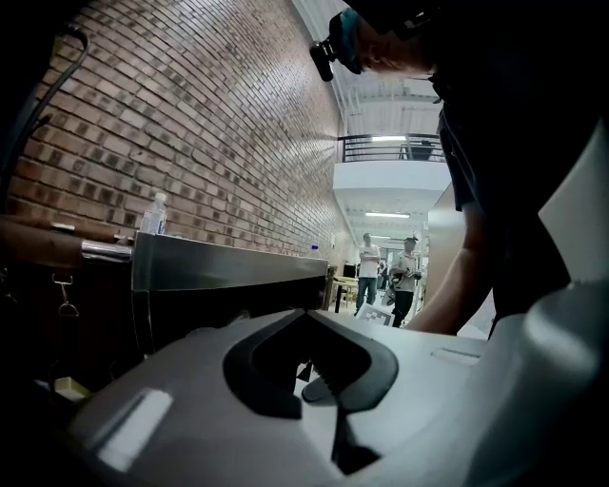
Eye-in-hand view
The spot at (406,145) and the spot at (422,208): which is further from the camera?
The spot at (422,208).

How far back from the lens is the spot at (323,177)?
7.2 feet.

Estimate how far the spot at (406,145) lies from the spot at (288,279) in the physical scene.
12.3 feet.

